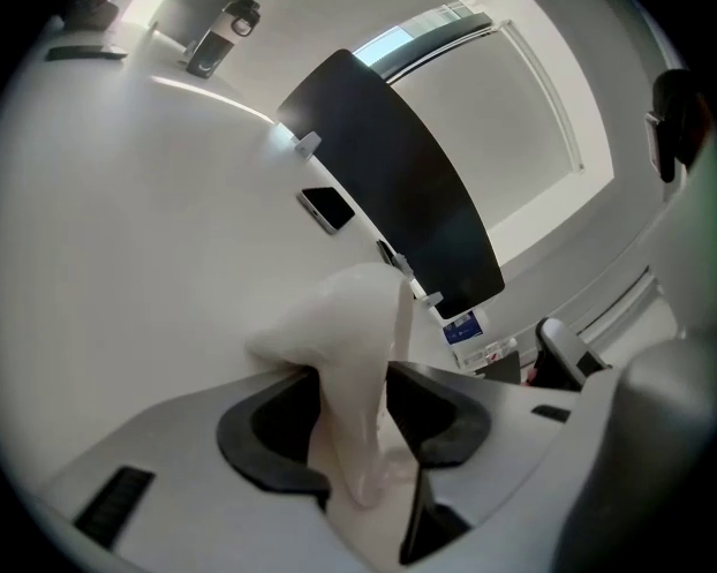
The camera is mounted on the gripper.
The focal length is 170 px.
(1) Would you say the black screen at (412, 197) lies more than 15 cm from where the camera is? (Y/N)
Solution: Y
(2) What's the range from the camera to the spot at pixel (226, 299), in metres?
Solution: The depth is 0.081 m.
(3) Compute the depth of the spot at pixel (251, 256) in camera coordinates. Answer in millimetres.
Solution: About 108 mm from the camera.
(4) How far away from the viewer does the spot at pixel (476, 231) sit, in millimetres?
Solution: It's about 393 mm away.
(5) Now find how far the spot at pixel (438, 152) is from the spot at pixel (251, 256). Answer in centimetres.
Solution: Around 42.3 cm.
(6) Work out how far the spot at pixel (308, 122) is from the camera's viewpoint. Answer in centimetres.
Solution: Somewhere near 29.1 cm.
